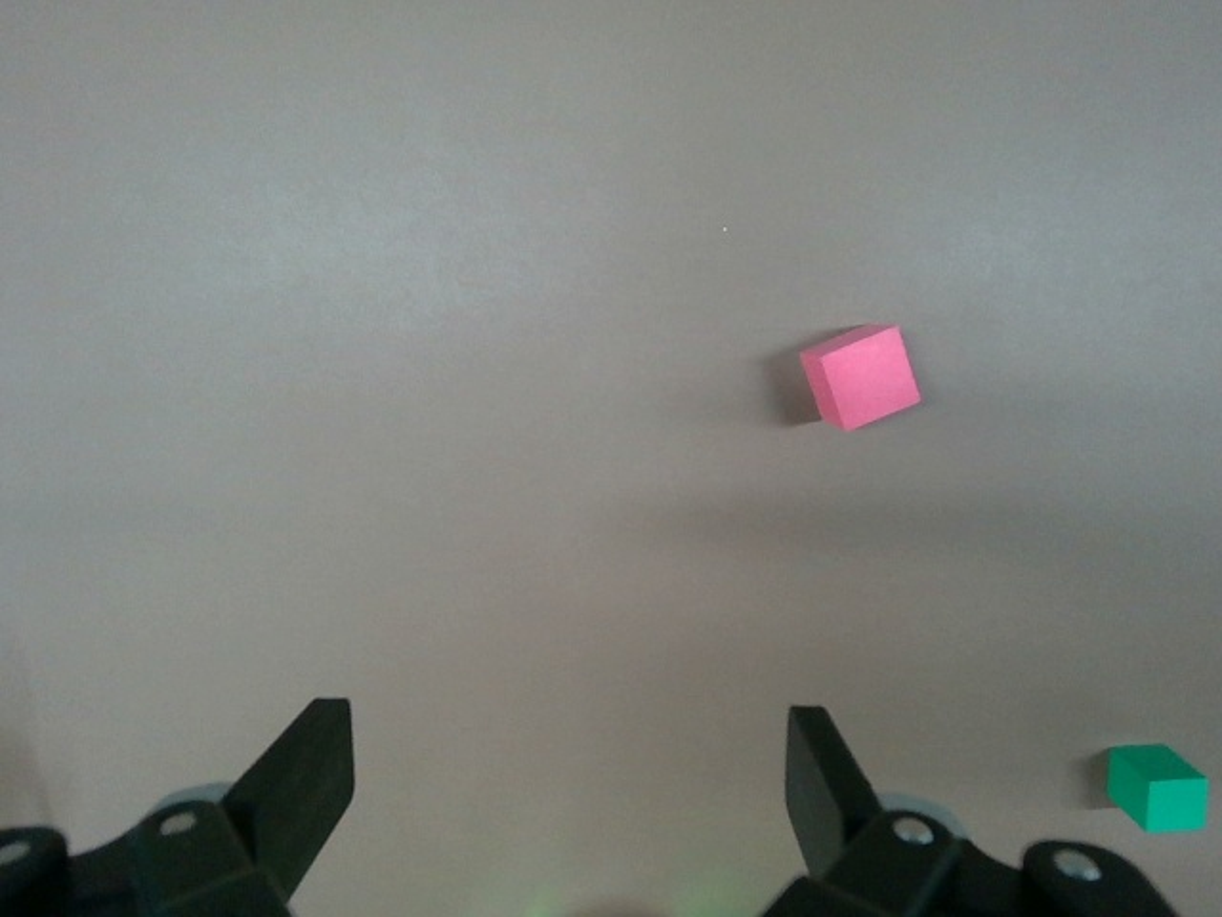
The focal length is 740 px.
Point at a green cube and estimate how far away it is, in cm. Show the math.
Location: (1156, 784)
Edge pixels: (1158, 746), (1158, 831)
Size in the image = 831 - 746 = 85 px
True size ≈ 7.2 cm
Depth = focal length · true size / size in the image = 740 · 7.2 / 85 = 62.7 cm
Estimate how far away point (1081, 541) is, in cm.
62.4
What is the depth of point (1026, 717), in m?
0.657
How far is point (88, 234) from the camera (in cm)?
56.9
